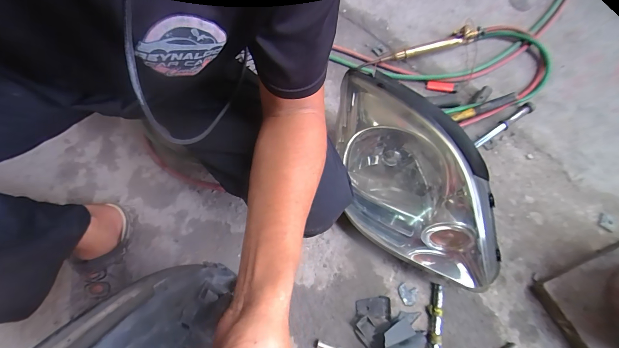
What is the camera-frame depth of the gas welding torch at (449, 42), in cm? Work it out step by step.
Edges: (357, 68), (473, 25)
Real span across the line of sight ≈ 33.8 cm
Span in pixels = √((473 − 357)² + (68 − 25)²) = 124 px
Focal length ≈ 290 px
Depth = focal length × real span / span in pixels = 290 × 33.8 / 124 = 79.0 cm
